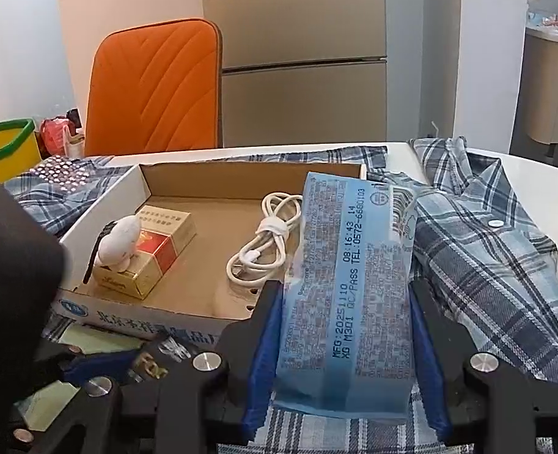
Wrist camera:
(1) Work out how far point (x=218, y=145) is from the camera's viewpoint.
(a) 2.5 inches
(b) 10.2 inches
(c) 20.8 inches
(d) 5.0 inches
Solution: (c) 20.8 inches
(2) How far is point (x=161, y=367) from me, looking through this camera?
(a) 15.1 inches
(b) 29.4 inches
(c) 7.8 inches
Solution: (c) 7.8 inches
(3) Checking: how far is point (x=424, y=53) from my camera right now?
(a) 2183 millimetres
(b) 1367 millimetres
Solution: (b) 1367 millimetres
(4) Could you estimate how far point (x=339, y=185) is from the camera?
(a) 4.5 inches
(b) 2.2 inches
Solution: (a) 4.5 inches
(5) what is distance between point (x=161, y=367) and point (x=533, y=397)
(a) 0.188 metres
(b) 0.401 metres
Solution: (a) 0.188 metres
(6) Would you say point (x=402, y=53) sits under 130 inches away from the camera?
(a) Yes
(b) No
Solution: (a) Yes
